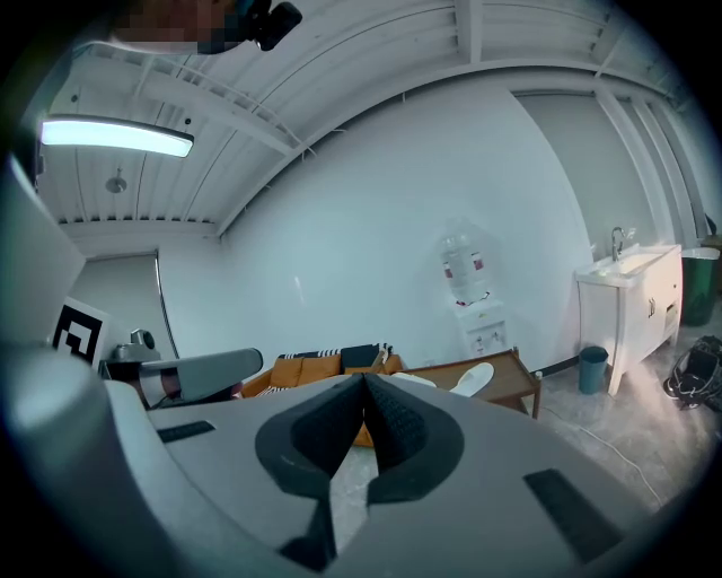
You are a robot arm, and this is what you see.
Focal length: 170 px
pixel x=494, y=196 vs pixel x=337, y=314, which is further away pixel x=337, y=314
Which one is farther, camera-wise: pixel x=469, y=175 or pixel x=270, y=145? pixel x=270, y=145
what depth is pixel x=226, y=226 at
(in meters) 2.21
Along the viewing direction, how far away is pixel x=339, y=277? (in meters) 1.58
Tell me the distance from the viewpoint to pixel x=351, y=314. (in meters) 1.58
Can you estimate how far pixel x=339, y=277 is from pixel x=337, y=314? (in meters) 0.37
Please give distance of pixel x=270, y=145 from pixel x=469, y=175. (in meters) 1.81
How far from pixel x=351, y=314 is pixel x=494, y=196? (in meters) 1.54
